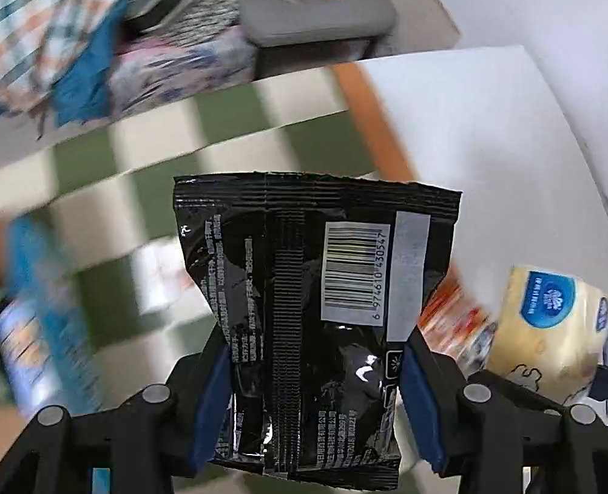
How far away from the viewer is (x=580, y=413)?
6.1cm

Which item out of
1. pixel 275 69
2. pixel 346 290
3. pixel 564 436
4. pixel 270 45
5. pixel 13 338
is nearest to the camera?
pixel 564 436

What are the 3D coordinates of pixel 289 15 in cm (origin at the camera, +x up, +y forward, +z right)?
(51.6, 71.9, -3.7)

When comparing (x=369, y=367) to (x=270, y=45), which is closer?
(x=369, y=367)

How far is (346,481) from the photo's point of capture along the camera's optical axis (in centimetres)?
10.9

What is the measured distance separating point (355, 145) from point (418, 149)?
0.074 meters

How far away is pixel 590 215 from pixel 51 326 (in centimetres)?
66.3

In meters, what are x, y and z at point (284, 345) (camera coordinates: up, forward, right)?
(-0.027, 0.098, -0.005)

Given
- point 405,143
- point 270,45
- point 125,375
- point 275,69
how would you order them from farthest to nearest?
1. point 275,69
2. point 270,45
3. point 405,143
4. point 125,375

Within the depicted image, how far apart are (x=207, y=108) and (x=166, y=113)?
0.136 feet

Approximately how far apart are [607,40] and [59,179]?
28.39 inches

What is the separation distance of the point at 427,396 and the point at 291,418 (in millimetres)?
43

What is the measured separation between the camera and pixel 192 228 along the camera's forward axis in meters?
0.096

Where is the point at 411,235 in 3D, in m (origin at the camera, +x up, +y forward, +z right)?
(0.003, 0.095, 0.028)

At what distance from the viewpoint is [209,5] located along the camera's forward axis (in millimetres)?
686

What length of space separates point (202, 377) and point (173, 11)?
818 millimetres

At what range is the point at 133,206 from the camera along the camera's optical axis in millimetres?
312

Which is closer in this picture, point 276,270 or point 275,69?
point 276,270

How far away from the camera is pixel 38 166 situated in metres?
0.296

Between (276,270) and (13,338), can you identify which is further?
(13,338)

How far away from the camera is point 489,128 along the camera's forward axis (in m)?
0.412

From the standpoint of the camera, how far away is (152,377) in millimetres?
290

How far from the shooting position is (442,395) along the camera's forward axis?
7.6cm
